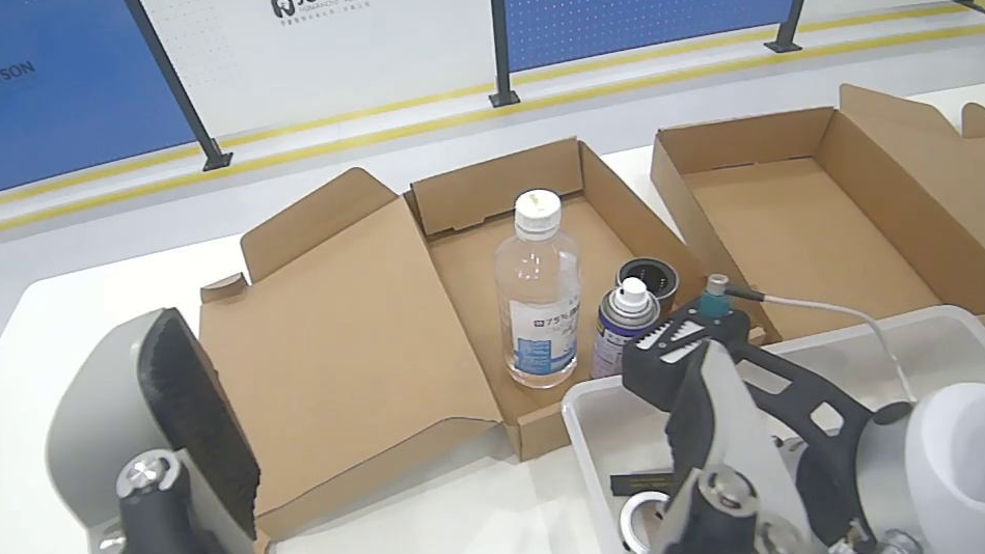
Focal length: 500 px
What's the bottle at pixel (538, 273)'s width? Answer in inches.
2.4 in wide.

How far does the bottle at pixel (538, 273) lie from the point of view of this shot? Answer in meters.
Looks like 0.352 m.

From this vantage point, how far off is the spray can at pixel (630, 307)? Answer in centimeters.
It's about 36.2 cm away.

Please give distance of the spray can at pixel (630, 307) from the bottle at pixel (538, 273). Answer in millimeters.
~74 mm

